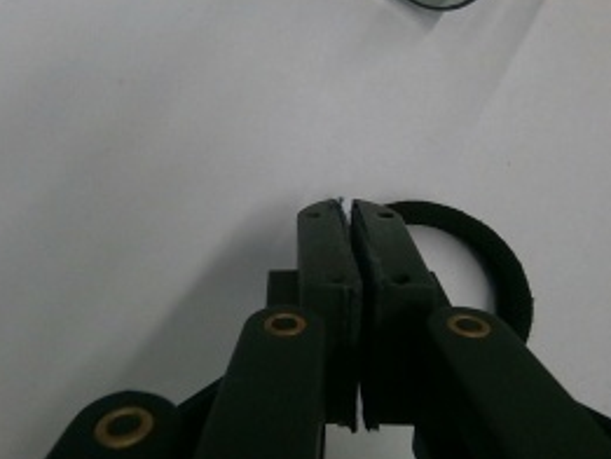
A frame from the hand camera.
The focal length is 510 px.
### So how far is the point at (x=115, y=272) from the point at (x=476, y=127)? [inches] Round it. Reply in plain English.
My estimate is 4 inches.

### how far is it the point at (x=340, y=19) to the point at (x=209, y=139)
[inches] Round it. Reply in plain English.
My estimate is 2 inches.

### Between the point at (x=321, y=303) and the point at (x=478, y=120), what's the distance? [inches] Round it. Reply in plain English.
About 3 inches apart.

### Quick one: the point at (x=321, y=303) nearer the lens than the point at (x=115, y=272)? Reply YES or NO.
YES

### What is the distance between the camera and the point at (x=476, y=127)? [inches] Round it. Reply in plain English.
Its depth is about 6 inches.

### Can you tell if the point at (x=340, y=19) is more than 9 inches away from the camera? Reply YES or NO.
NO

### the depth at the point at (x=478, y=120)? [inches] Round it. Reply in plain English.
About 6 inches from the camera.

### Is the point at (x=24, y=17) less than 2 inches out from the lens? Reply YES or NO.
NO

